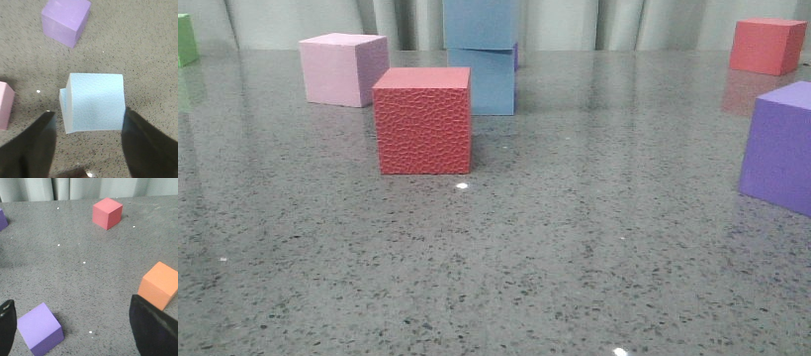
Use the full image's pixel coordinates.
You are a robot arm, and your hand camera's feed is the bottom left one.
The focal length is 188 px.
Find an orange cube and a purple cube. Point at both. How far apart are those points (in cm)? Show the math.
Orange cube: at (161, 284), depth: about 35.9 cm
Purple cube: at (40, 328), depth: about 31.8 cm
Gap in the image plane: about 23.2 cm
Depth gap = 35.9 - 31.8 = 4.1 cm
Distance = sqrt(gap in the image plane^2 + depth gap^2) = sqrt(23.2^2 + 4.1^2) = 23.6 cm
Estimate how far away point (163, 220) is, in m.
0.579
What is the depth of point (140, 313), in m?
0.100
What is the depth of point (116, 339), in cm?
35.7
